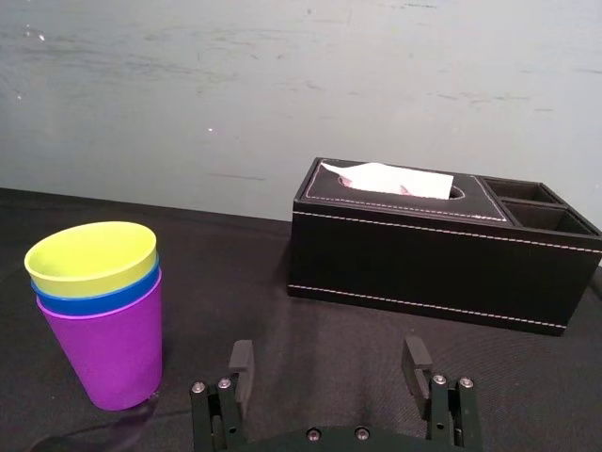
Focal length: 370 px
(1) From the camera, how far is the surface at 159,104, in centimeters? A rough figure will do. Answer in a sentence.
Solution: The surface at 159,104 sits 70 centimeters from the camera.
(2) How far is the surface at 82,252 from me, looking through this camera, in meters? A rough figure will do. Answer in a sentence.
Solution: From the lens, the surface at 82,252 is about 0.22 meters away.
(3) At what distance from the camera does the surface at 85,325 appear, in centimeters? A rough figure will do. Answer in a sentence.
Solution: The distance from the camera to the surface at 85,325 is 18 centimeters.
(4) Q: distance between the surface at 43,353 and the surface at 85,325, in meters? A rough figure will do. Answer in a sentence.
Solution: A string stretched from the surface at 43,353 to the surface at 85,325 would measure 0.12 meters.
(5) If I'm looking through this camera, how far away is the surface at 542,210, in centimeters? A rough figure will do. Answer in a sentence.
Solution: The camera sees the surface at 542,210 at a depth of 33 centimeters.
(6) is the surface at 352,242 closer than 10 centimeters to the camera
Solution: nope
